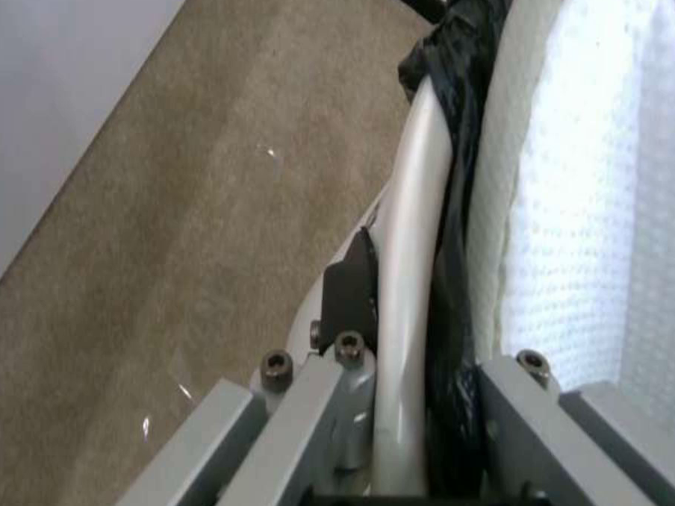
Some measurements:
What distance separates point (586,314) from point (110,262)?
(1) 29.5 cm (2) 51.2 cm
2
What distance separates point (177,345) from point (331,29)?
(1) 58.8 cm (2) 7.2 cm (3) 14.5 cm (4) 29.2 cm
1
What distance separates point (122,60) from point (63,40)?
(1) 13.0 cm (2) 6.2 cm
1
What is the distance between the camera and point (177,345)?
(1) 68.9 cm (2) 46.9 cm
2
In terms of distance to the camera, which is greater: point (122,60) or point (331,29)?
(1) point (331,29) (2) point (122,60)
1
